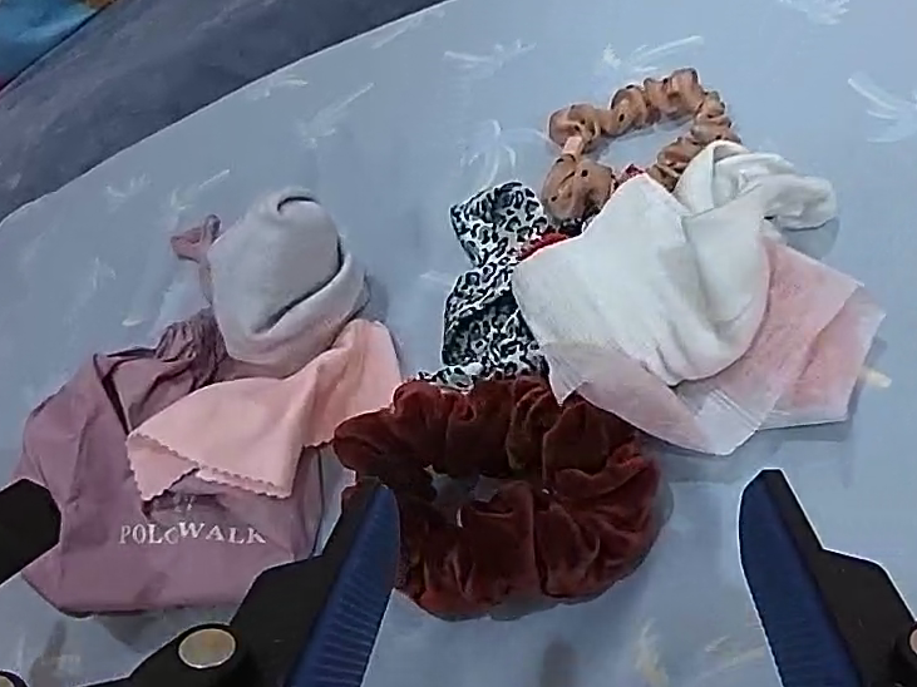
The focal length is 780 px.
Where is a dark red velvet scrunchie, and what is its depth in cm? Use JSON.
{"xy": [566, 515], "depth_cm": 18.5}
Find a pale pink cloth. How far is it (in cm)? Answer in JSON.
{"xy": [246, 430], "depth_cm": 22.0}
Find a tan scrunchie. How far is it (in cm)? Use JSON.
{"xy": [580, 187], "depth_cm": 27.1}
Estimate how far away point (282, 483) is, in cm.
21.2
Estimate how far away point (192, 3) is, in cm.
67.7
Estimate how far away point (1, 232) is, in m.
0.494
